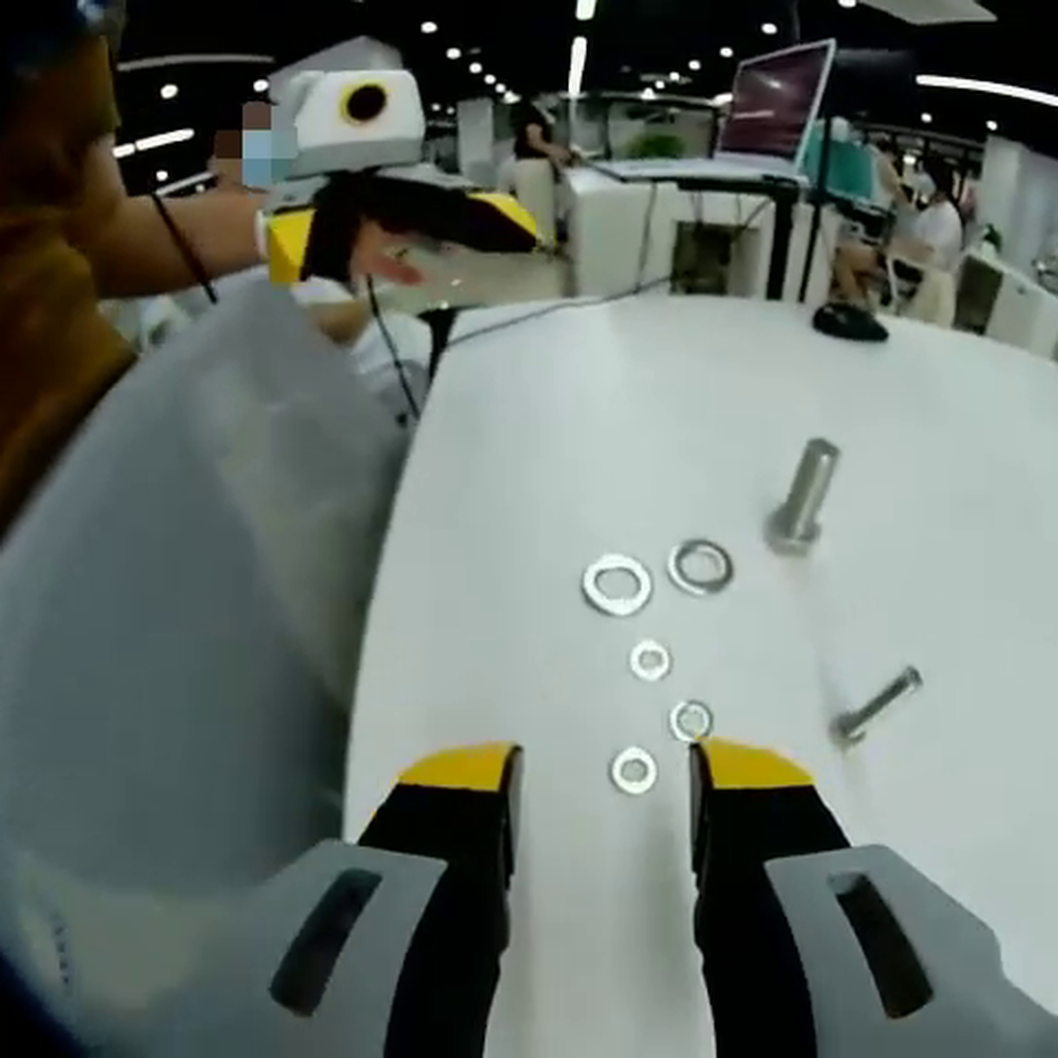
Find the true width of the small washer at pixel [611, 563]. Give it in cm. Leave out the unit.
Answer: 3.4
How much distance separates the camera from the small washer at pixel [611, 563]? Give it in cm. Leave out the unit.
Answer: 24.0
